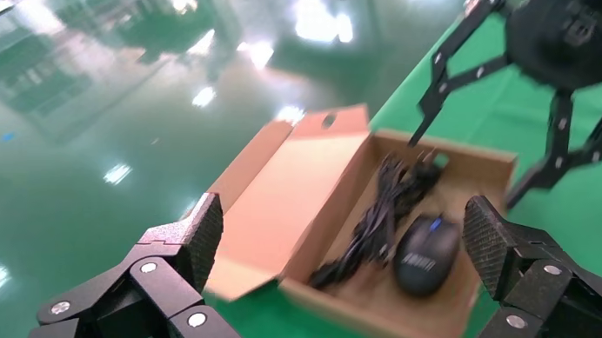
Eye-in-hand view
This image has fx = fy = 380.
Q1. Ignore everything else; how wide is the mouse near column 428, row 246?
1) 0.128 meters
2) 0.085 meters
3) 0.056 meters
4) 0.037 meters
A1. 3) 0.056 meters

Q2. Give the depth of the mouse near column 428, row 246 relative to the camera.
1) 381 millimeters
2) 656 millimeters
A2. 1) 381 millimeters

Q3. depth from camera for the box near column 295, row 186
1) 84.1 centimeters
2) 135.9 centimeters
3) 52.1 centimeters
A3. 3) 52.1 centimeters

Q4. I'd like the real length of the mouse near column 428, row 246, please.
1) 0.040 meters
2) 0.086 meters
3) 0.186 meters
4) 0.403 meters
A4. 2) 0.086 meters

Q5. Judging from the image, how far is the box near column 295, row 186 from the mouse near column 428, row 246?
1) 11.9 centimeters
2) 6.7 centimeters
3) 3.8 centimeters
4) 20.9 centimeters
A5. 4) 20.9 centimeters

